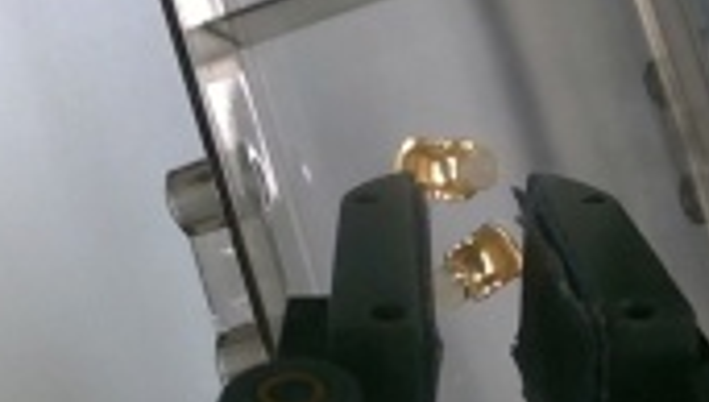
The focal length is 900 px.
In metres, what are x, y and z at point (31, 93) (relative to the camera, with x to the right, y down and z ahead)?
(-0.078, -0.026, 0.222)

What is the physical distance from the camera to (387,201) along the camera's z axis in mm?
103

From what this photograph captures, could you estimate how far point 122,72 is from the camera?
21.8 centimetres

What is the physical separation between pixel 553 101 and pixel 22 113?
5.00 inches

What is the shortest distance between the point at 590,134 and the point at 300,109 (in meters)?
0.067

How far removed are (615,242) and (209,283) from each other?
6.6 cm

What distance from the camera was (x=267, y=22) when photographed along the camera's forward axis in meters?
0.213

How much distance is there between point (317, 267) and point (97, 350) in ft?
0.188

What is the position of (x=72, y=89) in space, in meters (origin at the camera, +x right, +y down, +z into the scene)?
(-0.068, -0.027, 0.220)

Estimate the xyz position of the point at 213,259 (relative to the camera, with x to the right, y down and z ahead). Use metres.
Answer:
(-0.021, 0.008, 0.134)

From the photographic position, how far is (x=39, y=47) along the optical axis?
22.1 centimetres

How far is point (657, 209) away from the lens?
200 mm

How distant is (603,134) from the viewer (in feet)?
0.662

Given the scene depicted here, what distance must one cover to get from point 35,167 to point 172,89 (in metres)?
0.039

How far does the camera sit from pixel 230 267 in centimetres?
13.2

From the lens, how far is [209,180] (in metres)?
0.131

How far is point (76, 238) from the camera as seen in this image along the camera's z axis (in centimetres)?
22.0
